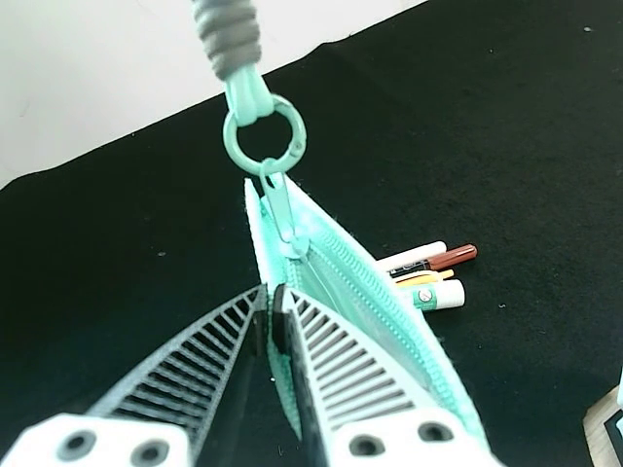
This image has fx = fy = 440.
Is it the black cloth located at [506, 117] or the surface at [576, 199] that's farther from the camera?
The black cloth located at [506, 117].
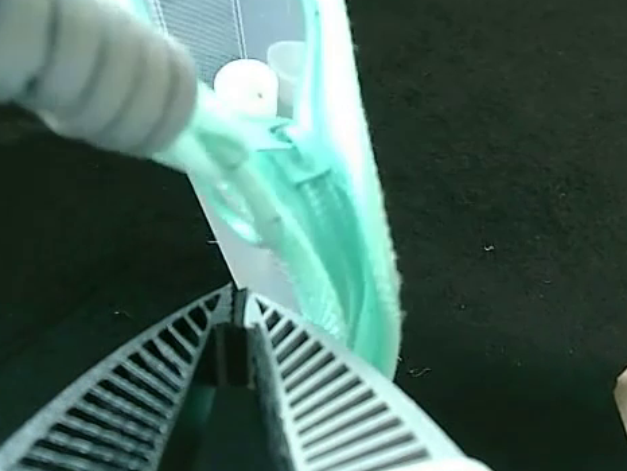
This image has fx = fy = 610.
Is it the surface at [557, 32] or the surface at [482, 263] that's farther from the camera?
The surface at [557, 32].
